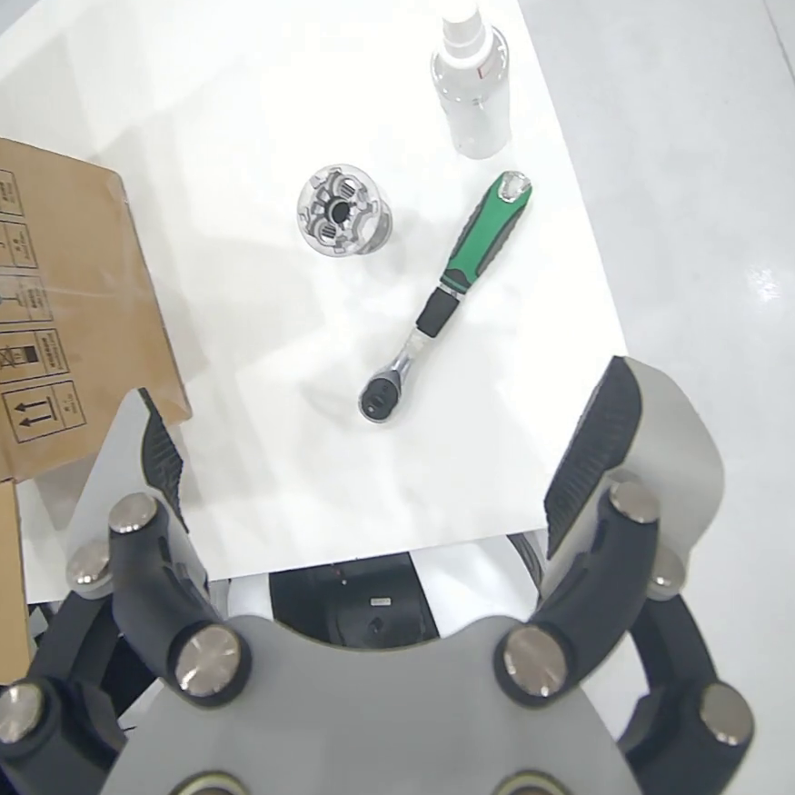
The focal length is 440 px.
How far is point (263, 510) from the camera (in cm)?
40.2
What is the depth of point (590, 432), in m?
0.092
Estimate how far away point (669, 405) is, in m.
0.085
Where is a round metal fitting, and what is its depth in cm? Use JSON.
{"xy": [345, 213], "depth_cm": 28.7}
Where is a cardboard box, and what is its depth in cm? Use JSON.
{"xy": [5, 272], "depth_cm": 28.4}
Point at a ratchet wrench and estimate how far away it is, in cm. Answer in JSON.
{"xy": [453, 291], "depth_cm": 31.3}
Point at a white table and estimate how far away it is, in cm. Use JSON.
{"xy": [233, 26], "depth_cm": 34.7}
